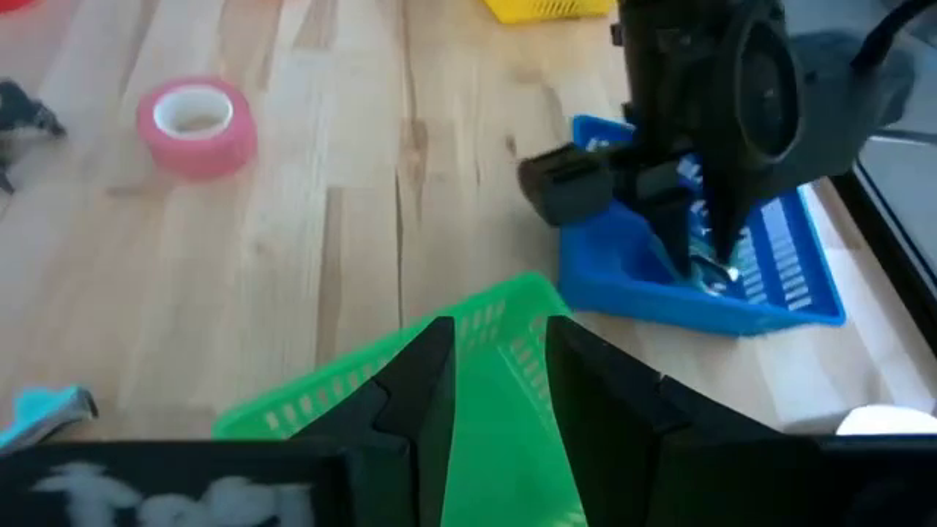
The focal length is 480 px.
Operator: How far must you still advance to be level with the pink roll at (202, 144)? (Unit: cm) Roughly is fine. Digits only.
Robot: 18
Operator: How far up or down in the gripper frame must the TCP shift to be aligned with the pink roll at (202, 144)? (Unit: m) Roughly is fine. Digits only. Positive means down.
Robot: -0.02
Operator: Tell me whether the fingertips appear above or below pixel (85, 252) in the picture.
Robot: below
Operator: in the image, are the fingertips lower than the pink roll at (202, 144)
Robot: yes
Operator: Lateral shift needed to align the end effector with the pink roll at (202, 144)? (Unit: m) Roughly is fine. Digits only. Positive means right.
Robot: -0.16
